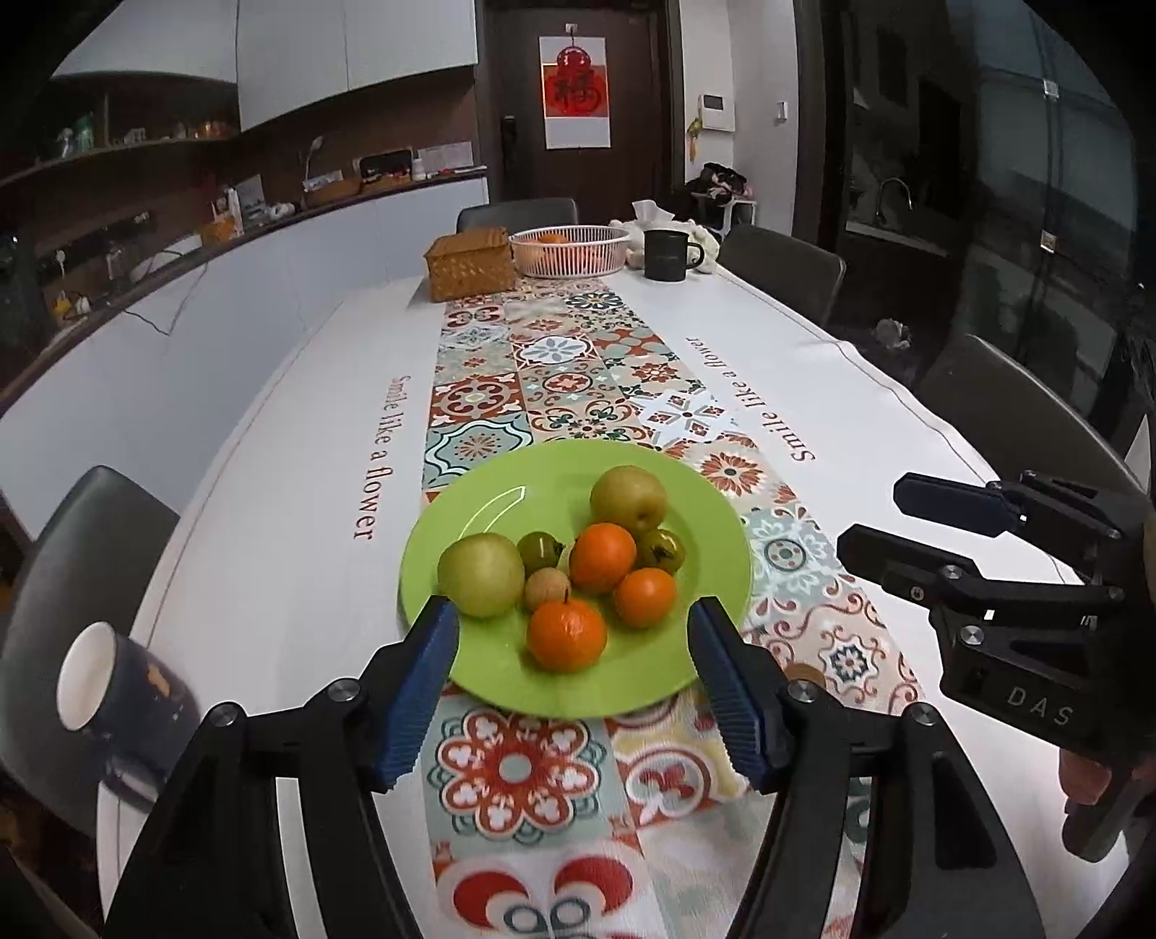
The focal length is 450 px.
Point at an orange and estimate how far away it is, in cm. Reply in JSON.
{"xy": [604, 552], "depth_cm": 24.2}
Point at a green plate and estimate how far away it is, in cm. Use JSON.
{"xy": [535, 487], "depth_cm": 32.9}
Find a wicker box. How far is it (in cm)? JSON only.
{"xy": [471, 262], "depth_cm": 70.6}
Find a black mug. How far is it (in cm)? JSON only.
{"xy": [664, 249], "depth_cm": 73.5}
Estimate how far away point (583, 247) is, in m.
0.76
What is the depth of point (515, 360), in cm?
52.0
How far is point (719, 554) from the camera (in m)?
0.27
